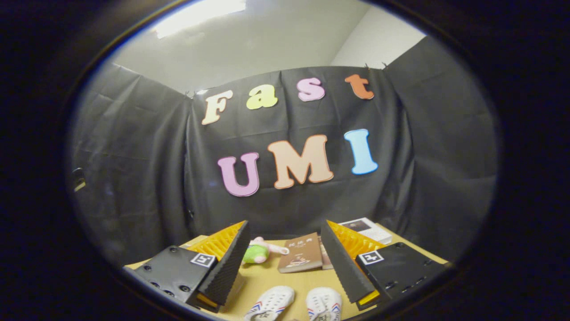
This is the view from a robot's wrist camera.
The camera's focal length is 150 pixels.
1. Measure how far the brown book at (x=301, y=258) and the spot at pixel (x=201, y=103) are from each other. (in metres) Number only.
1.623
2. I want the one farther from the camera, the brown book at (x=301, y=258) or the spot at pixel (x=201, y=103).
spot at pixel (x=201, y=103)
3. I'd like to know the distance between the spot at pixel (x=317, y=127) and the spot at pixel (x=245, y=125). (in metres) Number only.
0.538
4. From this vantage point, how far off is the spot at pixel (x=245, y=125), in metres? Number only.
1.046
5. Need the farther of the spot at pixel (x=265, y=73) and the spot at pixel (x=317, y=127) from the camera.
spot at pixel (x=265, y=73)
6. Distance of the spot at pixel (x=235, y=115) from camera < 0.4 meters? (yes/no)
no
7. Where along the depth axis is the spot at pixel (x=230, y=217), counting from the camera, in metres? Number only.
0.964
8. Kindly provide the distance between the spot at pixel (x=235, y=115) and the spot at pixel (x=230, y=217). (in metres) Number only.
0.917
